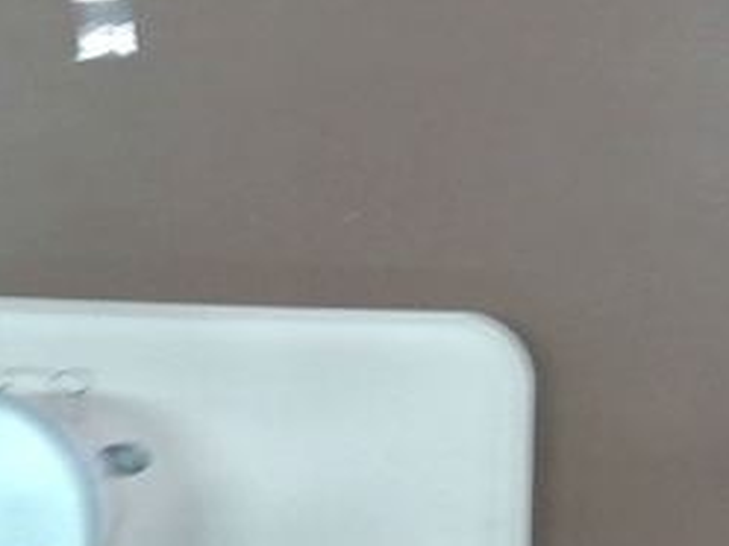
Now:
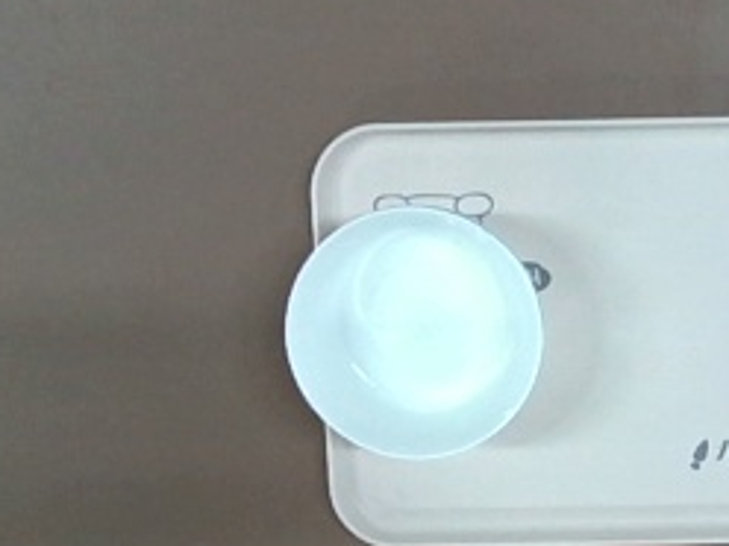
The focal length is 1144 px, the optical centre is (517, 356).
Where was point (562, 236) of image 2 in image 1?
[160, 419]
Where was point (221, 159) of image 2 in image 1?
out of view
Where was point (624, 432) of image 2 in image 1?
out of view
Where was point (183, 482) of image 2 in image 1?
out of view
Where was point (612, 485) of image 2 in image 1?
out of view
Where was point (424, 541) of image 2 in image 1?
out of view
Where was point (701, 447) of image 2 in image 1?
out of view
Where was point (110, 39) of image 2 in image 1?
out of view
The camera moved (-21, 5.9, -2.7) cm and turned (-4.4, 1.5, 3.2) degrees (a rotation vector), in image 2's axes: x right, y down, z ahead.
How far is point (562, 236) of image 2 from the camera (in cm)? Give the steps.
Match in image 1: (160, 419)
Lens distortion: small
Without the rotation = (160, 419) rotated by (4.4, -1.5, -3.2) degrees = (129, 352)
Disparity in x = 129 − 562 = -433 px
Pixels from centre = 129 − 517 = -388 px
Depth = (focal length × move right − pixels from centre × move ahead) ÷ disparity = (1144 × (-21) − (-388) × (-2.7)) ÷ (-433) = (-24024 − 1047.6) ÷ (-433) = -25071.6 ÷ (-433) = 57.9 cm
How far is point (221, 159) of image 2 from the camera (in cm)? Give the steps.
Match in image 1: out of view, so can't triangulate
Depth by eye ≈ 56.9 cm
